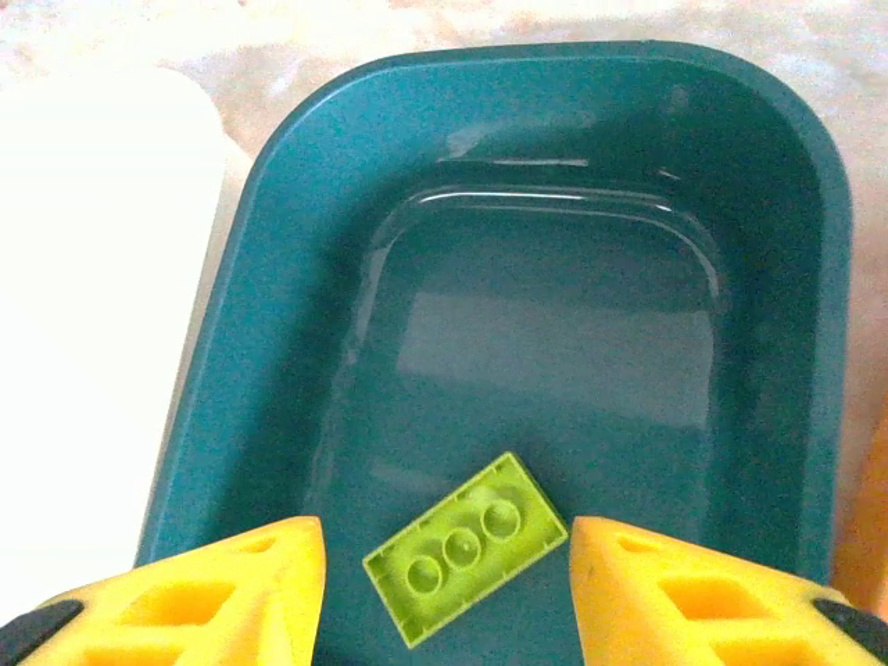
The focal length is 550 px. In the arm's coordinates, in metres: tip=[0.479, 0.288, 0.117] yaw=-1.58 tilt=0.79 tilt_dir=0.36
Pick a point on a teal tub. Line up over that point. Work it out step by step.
Teal tub: pixel (777, 278)
Where the gripper would land: (538, 521)
Gap right in the image ≈ 0.070 m
Gap up in the image ≈ 0.062 m
Image right, in the arm's axes = (cos(yaw), sin(yaw)) = (cos(-1.58), sin(-1.58)) = (-0.009, -1.000)
Image up, in the arm's axes = (-sin(yaw), cos(yaw)) = (1.000, -0.009)
Move = gap right · image right + gap up · image up = 0.070 · (-0.009, -1.000) + 0.062 · (1.000, -0.009) = (0.061, -0.071) m
Target = tip + move = (0.479, 0.288) + (0.061, -0.071) = (0.540, 0.217) m
Distance to move = √(0.061² + (-0.071)²) = 0.094 m
Lined up before the move (within 0.02 m)? 0.094 ≥ 0.02, so no
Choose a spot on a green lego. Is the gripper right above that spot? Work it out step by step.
Green lego: pixel (465, 566)
Where the gripper would land: (538, 521)
Gap right in the image ≈ -0.024 m
Gap up in the image ≈ -0.014 m
Image right, in the arm's axes = (cos(yaw), sin(yaw)) = (cos(-1.58), sin(-1.58)) = (-0.009, -1.000)
Image up, in the arm's axes = (-sin(yaw), cos(yaw)) = (1.000, -0.009)
Move = gap right · image right + gap up · image up = -0.024 · (-0.009, -1.000) + (-0.014) · (1.000, -0.009) = (-0.014, 0.024) m
Target = tip + move = (0.479, 0.288) + (-0.014, 0.024) = (0.465, 0.312) m
Distance to move = √((-0.014)² + 0.024²) = 0.028 m
Lined up (within 0.02 m)? 0.028 ≥ 0.02, so no
